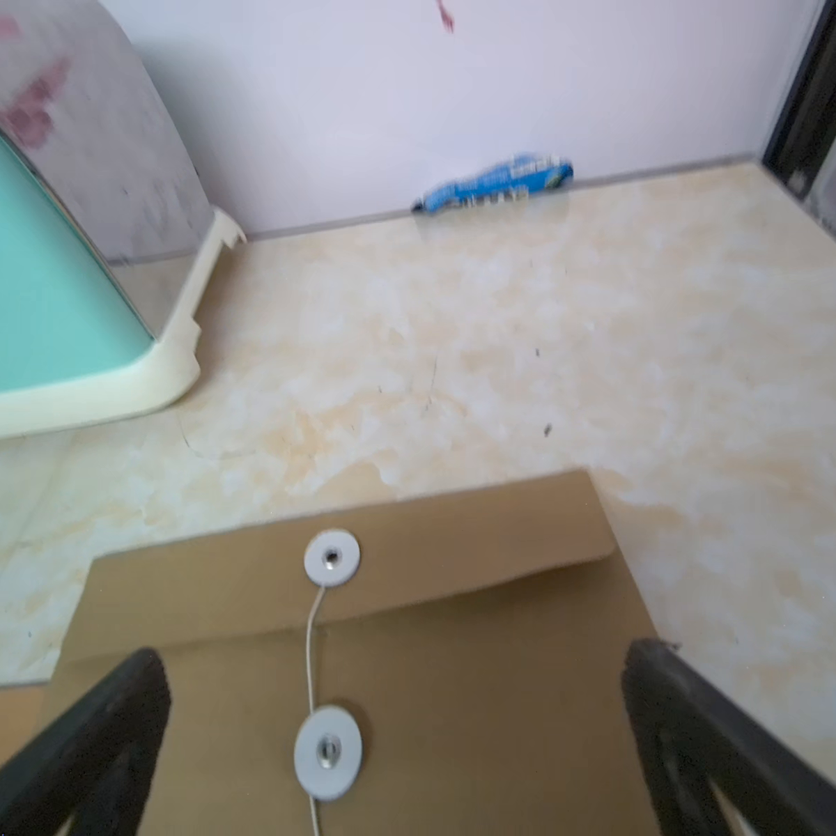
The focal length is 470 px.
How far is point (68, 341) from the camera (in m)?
0.24
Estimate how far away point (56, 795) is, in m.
0.07
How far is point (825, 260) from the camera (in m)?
0.28
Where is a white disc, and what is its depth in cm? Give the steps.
Pixel: (328, 747)
Edges: (294, 753), (361, 753)
Size in the image = 361 - 294 = 67 px
Real size: about 2.4 cm
Distance = focal length * real size / size in the image = 470 * 2.4 / 67 = 16.8 cm
